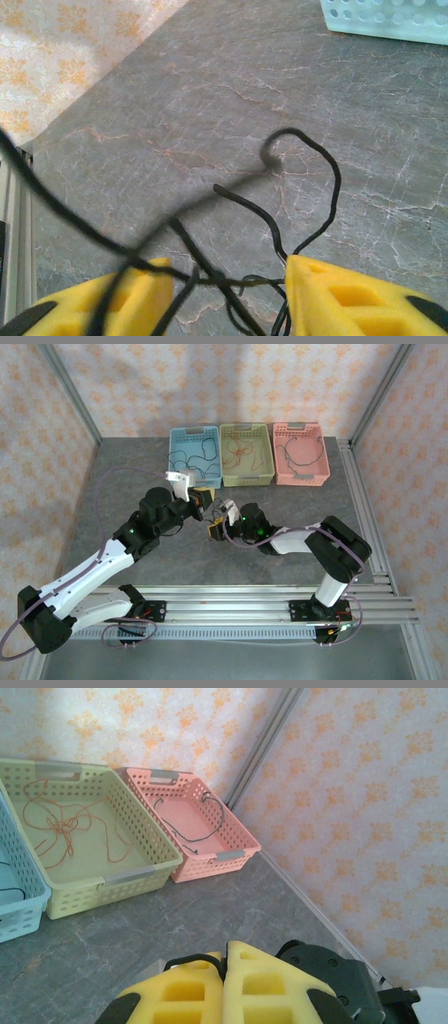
Q: I want to know how far the pink basket near 231,854 is from the green basket near 129,875. Report lengths in cm.
A: roughly 22.1 cm
Q: How far from the camera would you say the green basket near 129,875 is, in cm?
A: roughly 39.0 cm
Q: Could you check if the pink basket near 231,854 is closer to the camera than 100 cm?
A: yep
